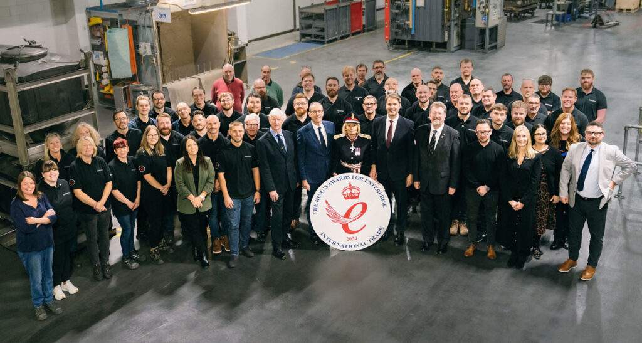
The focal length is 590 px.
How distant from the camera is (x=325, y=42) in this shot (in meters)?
22.2

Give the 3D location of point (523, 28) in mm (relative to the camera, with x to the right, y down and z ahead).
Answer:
(8400, -5939, 24547)

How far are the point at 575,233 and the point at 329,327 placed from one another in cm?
317

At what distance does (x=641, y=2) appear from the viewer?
1131 inches

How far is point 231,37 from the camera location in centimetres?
1441

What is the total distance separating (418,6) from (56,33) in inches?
460

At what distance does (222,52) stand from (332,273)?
845 centimetres

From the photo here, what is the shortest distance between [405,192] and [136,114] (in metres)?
7.32

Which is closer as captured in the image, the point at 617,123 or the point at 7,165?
the point at 7,165

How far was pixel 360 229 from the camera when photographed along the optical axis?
7703 mm

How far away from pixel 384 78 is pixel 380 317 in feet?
17.7

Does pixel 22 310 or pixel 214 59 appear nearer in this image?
pixel 22 310

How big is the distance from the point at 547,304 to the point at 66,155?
5.90 metres

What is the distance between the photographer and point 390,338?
614cm

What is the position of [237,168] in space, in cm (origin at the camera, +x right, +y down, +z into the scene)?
(-102, -3, 727)

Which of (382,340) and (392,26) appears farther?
(392,26)

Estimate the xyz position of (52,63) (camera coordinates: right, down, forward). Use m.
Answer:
(-3.74, -1.51, 8.23)

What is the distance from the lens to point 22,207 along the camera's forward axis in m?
6.20

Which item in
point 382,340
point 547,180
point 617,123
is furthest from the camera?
point 617,123

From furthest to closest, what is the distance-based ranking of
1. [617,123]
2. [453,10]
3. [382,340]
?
1. [453,10]
2. [617,123]
3. [382,340]

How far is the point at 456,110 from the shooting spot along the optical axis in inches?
333

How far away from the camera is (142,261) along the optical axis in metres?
7.66

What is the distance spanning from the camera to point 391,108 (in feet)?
24.7
